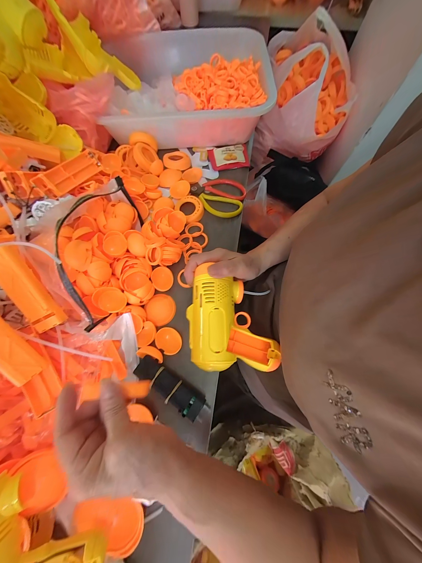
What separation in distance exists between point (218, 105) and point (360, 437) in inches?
20.62

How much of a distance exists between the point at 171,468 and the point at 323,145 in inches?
31.38

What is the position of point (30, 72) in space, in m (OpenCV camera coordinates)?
(-0.281, -0.325, 0.294)

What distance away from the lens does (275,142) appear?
633 mm

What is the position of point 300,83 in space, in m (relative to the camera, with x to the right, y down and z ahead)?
(0.284, -0.629, 0.601)

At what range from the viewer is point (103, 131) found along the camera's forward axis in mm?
375

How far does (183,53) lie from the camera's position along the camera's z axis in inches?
17.93

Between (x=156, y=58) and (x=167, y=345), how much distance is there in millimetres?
717

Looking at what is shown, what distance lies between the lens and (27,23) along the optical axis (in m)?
0.296

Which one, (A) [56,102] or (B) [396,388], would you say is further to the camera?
(A) [56,102]

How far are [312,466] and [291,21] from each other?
1.306 meters

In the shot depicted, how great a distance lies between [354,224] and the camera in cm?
18.0

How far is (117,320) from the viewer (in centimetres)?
28.7

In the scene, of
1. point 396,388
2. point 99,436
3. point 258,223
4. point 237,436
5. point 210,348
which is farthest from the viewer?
point 258,223

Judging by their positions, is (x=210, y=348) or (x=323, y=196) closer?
(x=210, y=348)

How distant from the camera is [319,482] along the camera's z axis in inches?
14.29

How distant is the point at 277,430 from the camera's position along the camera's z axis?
39.2 centimetres

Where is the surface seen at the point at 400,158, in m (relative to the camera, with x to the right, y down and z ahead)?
(0.165, -0.107, 0.166)

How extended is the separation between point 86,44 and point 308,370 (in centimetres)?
65.8

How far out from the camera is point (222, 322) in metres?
0.244

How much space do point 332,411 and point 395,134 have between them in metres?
0.289

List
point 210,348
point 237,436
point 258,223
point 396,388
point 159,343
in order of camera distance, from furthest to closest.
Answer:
point 258,223 > point 237,436 > point 159,343 > point 210,348 > point 396,388

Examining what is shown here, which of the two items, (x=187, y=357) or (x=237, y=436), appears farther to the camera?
(x=237, y=436)
